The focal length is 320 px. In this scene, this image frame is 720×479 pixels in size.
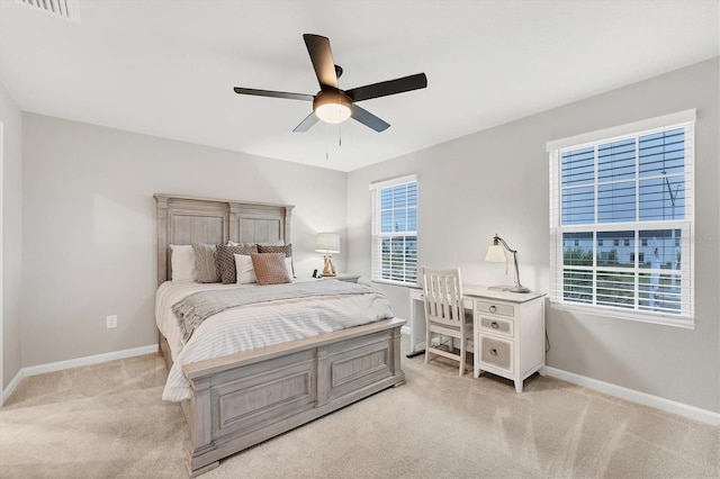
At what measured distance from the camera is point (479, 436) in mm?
2057

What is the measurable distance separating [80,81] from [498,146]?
3717mm

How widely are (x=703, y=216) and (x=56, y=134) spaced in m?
5.49

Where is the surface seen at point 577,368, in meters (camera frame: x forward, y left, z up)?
(2.80, -1.89, -1.12)

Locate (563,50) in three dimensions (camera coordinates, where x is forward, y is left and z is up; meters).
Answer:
(2.08, -1.31, 1.23)

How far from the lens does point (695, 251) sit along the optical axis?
226 centimetres

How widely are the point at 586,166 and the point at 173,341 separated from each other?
361 centimetres

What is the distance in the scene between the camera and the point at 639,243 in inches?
99.4

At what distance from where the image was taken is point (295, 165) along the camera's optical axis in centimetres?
480

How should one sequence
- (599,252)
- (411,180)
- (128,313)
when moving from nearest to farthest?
1. (599,252)
2. (128,313)
3. (411,180)

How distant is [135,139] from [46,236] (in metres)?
1.27

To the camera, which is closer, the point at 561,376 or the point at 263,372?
the point at 263,372

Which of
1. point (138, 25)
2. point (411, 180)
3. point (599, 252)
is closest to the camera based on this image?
point (138, 25)

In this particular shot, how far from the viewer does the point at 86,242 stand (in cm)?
326

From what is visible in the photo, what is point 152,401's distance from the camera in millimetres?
2496

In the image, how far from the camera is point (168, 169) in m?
3.73

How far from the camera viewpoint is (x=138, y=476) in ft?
5.60

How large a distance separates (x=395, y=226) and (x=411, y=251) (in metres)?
0.45

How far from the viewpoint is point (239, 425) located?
1928 millimetres

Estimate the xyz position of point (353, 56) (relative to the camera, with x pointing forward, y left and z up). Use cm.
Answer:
(214, 4, 121)

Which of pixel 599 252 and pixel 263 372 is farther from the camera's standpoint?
pixel 599 252

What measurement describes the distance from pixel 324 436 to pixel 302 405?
0.25 meters

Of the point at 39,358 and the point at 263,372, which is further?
the point at 39,358
